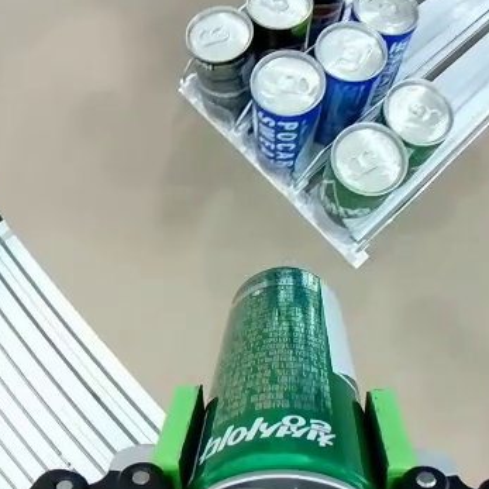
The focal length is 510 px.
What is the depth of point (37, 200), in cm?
46.8
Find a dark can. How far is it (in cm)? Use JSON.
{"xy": [278, 4], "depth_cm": 36.2}
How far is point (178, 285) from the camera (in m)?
0.46
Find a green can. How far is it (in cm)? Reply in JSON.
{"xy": [368, 157], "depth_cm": 33.0}
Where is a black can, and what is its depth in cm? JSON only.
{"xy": [221, 30], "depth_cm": 35.7}
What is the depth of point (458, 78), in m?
0.48
